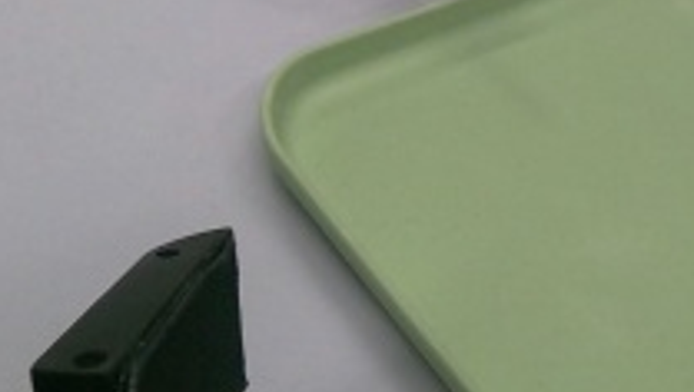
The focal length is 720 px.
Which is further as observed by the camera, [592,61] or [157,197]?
[592,61]

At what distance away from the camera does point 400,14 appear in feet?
0.799

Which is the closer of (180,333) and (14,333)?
(180,333)

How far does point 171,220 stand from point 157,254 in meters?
0.106

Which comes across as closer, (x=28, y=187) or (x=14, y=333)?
(x=14, y=333)

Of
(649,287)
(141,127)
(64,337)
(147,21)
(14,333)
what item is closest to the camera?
(64,337)

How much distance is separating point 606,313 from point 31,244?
5.98 inches

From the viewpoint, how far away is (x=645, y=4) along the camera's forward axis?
0.281m

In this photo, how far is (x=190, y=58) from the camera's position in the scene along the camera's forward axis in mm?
239

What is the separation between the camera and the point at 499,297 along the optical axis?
0.620 ft

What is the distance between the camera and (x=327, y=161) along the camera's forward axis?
213mm

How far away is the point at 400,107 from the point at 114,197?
8.8cm

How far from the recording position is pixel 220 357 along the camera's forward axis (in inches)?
3.68

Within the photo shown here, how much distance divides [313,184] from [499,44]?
0.099m

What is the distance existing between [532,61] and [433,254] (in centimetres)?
9.4

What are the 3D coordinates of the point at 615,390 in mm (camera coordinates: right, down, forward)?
(69, 50, 175)

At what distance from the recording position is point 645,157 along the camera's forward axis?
22.9 cm

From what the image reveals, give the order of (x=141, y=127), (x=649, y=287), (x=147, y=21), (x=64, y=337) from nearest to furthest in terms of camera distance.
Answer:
(x=64, y=337) → (x=649, y=287) → (x=141, y=127) → (x=147, y=21)

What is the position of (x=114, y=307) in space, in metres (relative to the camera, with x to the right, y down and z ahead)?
(-0.025, 0.012, 0.081)

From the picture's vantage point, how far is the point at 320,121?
0.223 meters

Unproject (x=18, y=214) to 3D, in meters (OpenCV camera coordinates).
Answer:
(-0.085, 0.005, 0.196)

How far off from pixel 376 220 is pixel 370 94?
49 millimetres

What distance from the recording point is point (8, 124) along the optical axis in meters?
0.215
